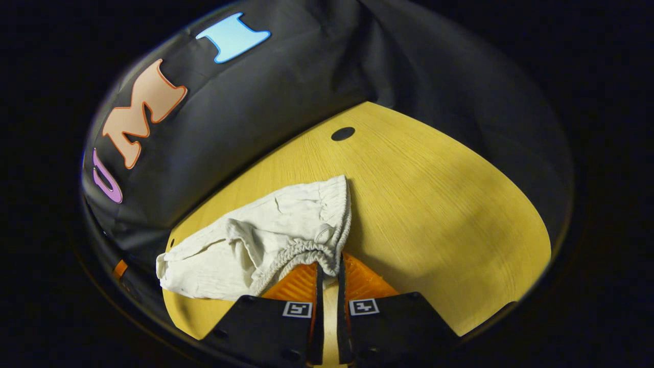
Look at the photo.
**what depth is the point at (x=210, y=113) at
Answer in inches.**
That's 11.0 inches.

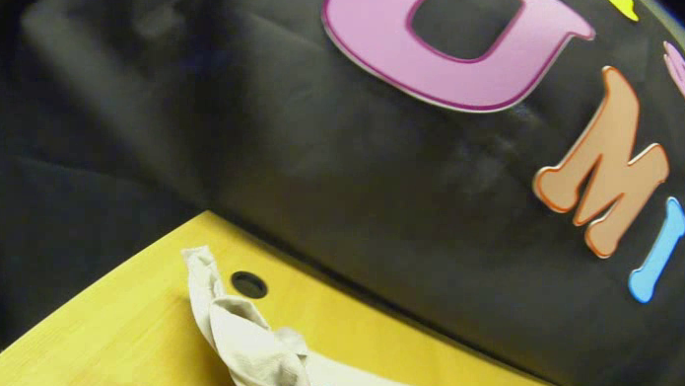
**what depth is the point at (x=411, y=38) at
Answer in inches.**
That's 13.2 inches.

